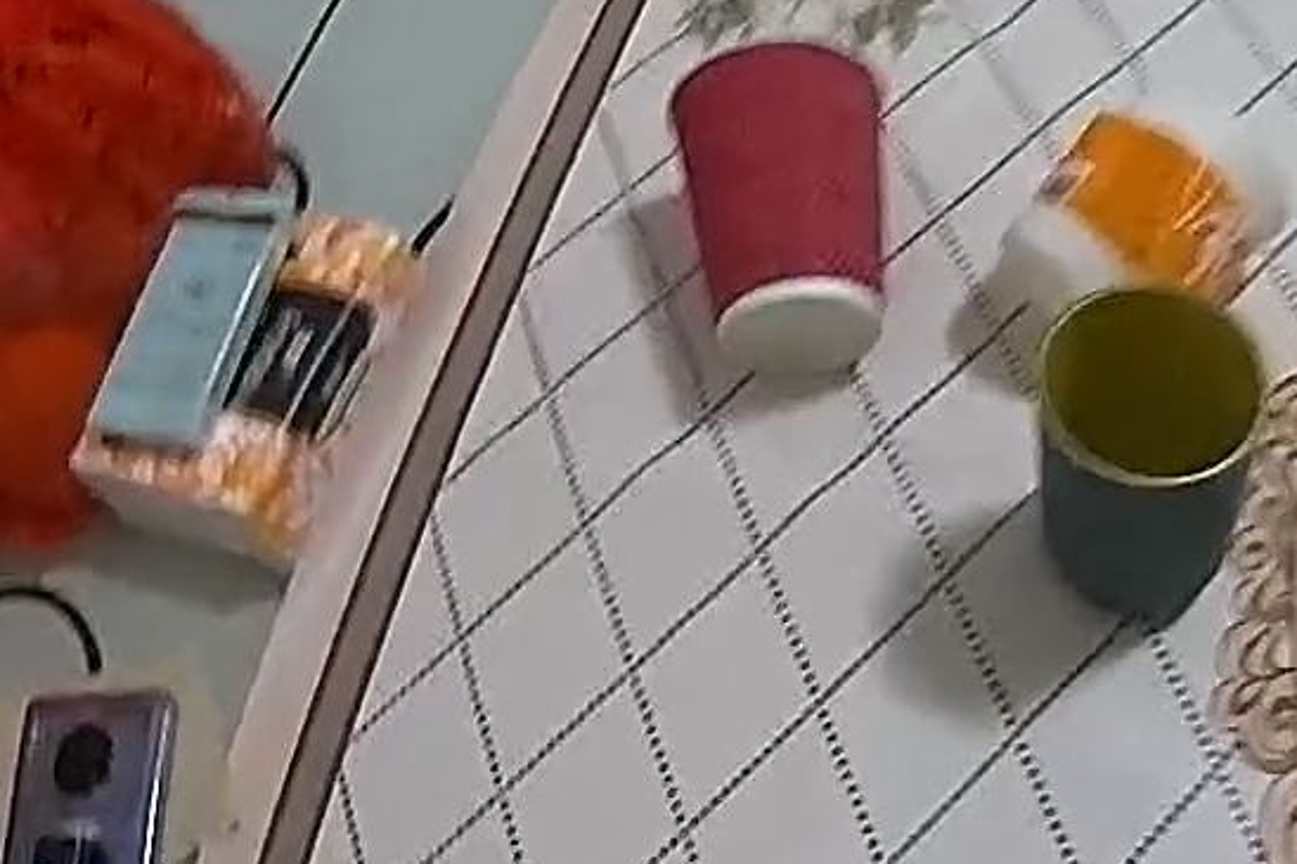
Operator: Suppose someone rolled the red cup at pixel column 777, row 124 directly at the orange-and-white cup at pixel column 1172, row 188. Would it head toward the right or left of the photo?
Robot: Right
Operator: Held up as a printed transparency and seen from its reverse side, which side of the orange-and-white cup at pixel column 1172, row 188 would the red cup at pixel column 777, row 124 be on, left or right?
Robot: Right
